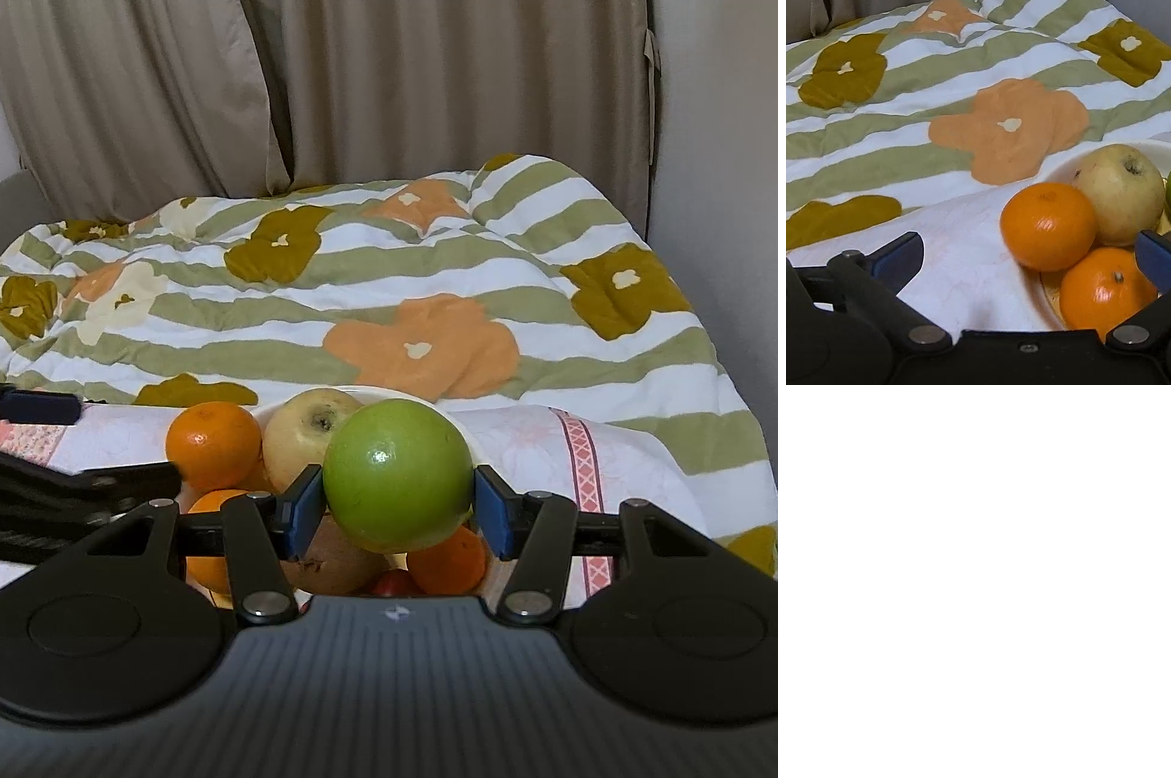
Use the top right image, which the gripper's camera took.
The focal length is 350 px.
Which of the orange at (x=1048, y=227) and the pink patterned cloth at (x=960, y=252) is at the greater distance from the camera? The pink patterned cloth.
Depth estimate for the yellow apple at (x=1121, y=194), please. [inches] 9 in.
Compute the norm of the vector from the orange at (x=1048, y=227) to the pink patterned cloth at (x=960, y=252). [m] 0.10 m.
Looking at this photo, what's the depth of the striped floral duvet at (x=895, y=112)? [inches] 26 in.
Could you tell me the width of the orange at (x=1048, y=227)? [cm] 6 cm.
